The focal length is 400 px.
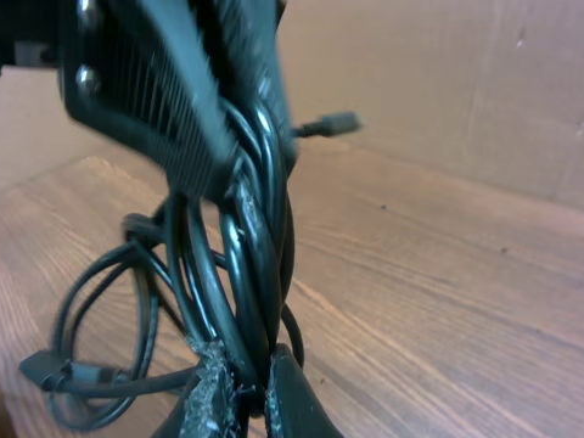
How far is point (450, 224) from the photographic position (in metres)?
0.606

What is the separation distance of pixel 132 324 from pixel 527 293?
0.485 metres

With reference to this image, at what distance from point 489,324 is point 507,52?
38.9 cm

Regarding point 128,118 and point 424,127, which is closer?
point 128,118

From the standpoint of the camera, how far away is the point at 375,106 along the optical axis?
0.776 metres

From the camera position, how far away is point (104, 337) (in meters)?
0.475

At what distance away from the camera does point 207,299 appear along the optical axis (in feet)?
0.315

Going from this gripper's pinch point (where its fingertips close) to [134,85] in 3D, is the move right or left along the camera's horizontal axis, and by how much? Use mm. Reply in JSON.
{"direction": "left", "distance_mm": 35}

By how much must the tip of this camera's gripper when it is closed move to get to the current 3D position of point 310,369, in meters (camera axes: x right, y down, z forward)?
(0.027, 0.125, 0.328)

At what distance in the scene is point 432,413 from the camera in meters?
0.378

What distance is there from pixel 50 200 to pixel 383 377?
71.6 centimetres

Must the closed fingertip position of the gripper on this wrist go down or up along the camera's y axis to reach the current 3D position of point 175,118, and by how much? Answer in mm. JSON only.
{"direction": "up", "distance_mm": 58}

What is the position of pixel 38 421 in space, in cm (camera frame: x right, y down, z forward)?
(-26.5, 21.2, 38.9)

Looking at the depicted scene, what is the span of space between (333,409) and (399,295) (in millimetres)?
172

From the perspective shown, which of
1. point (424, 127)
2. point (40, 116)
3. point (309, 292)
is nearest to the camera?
point (309, 292)

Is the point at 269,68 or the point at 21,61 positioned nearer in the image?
the point at 269,68

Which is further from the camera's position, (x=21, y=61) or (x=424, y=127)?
(x=424, y=127)

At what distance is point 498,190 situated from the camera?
66.9cm

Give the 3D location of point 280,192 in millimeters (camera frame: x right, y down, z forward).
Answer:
(-3, -6, 92)

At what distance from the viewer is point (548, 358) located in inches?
16.46

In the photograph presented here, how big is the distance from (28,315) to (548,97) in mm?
784

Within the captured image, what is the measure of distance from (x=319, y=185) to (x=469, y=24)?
33.6 centimetres

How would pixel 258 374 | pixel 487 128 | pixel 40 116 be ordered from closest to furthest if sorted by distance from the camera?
pixel 258 374
pixel 487 128
pixel 40 116

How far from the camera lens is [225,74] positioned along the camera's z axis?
9.7 cm

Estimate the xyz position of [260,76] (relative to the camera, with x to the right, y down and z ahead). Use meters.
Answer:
(-0.008, -0.034, 0.094)

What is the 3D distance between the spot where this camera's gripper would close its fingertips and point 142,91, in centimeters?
7.5

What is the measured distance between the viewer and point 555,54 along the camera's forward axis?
21.62 inches
